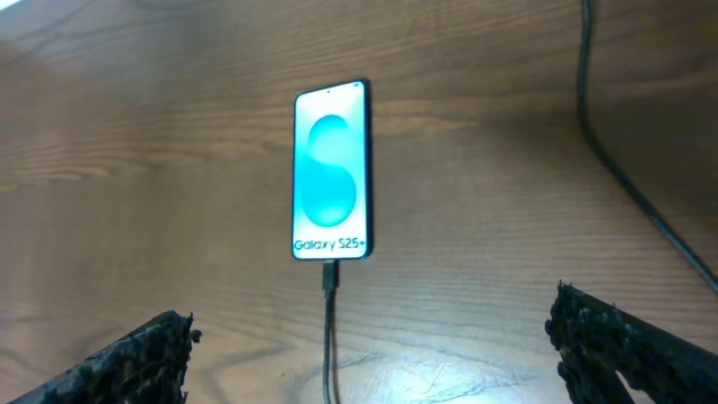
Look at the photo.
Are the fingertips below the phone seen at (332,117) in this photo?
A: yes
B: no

A: yes

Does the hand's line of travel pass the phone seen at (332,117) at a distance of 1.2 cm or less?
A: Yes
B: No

B: No

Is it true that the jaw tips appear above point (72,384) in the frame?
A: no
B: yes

B: yes

